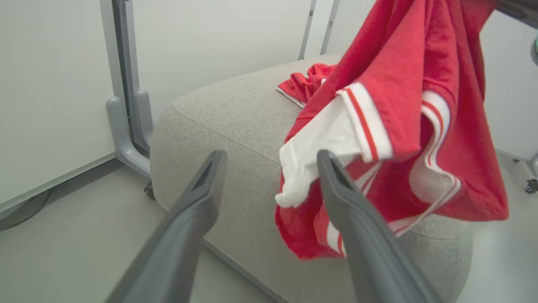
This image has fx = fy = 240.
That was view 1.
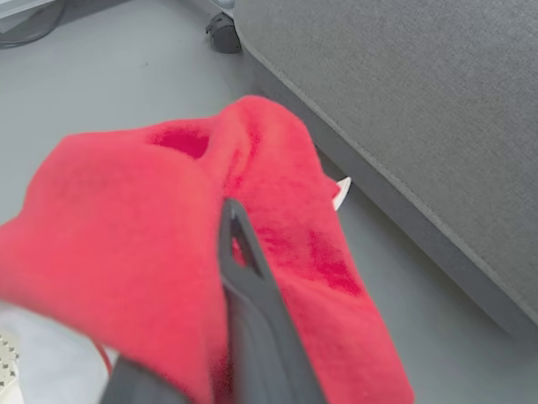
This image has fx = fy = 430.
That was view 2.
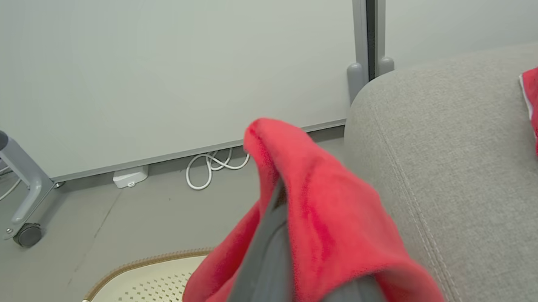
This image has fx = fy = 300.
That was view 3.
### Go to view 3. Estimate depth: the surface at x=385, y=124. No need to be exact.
35 cm

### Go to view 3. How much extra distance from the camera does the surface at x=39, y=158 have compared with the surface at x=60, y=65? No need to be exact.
17 cm

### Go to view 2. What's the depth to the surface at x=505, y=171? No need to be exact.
33 cm

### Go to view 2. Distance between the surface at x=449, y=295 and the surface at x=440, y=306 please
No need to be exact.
2 cm

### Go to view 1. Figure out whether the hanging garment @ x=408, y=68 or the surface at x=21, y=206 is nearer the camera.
the hanging garment @ x=408, y=68

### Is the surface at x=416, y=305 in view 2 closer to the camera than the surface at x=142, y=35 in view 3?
yes

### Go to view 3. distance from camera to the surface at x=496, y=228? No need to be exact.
20 cm

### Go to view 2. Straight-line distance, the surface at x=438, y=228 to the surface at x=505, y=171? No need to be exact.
10 cm

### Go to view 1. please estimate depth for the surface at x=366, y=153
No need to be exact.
14 cm

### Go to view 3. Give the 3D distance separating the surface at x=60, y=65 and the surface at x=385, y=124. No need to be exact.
74 cm

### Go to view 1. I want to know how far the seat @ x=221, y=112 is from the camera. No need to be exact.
41 cm

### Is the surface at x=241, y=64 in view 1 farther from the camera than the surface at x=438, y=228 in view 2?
yes

